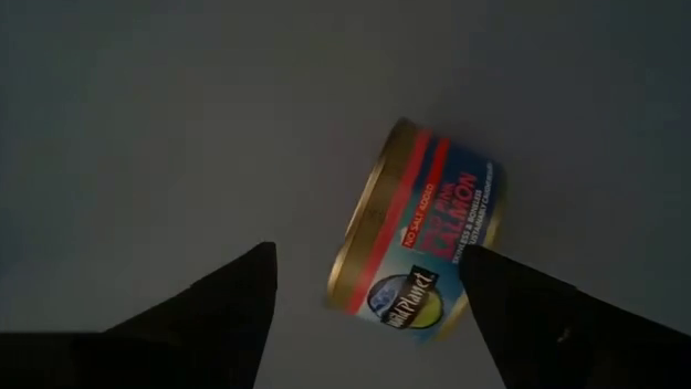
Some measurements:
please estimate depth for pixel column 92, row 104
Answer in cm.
26.8 cm
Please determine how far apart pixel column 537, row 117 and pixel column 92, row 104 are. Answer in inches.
11.8 in
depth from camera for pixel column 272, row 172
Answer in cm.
22.4 cm
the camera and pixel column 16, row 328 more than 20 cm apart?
yes
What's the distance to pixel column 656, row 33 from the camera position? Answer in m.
0.148 m
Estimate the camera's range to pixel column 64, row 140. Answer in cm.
28.4 cm
